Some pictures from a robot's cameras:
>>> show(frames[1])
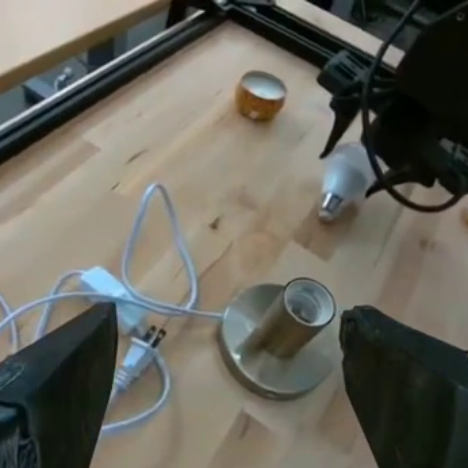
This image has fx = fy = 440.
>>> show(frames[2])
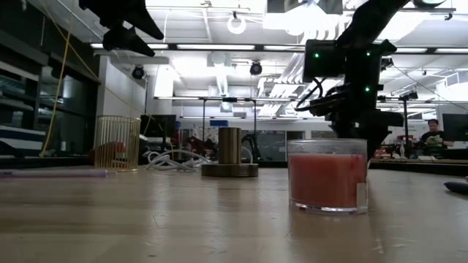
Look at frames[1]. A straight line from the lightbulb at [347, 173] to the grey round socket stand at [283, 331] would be 23cm long.
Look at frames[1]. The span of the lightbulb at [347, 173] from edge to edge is 5cm.
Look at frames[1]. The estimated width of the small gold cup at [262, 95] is 6cm.
